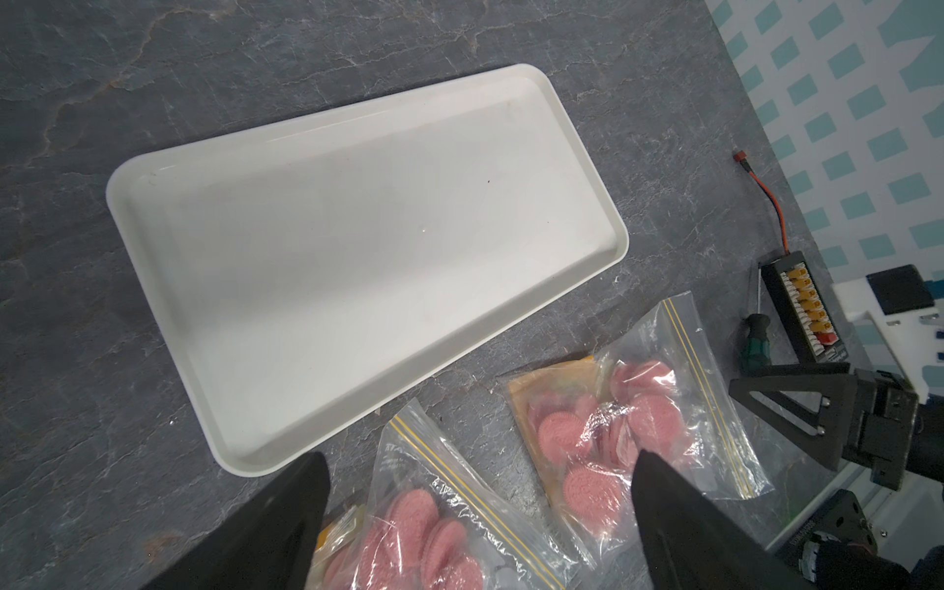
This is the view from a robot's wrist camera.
Question: I'd like to know the distance between the tray located at (342, 242) and the ziploc bag located at (444, 537).
[A] 9 inches
[B] 2 inches
[C] 1 inch
[D] 4 inches
Answer: [A]

Question: For the tray, is its width over 20 inches?
[A] No
[B] Yes
Answer: [A]

Question: Whats the length of the tray
[A] 9 inches
[B] 16 inches
[C] 5 inches
Answer: [B]

Question: Which is nearer to the camera, would you say: the tray or the yellow zip strip located at (398, 419)?
[A] the tray
[B] the yellow zip strip
Answer: [B]

Question: Report the depth value at the ziploc bag located at (444, 537).
[A] 9 inches
[B] 7 inches
[C] 5 inches
[D] 3 inches
Answer: [A]

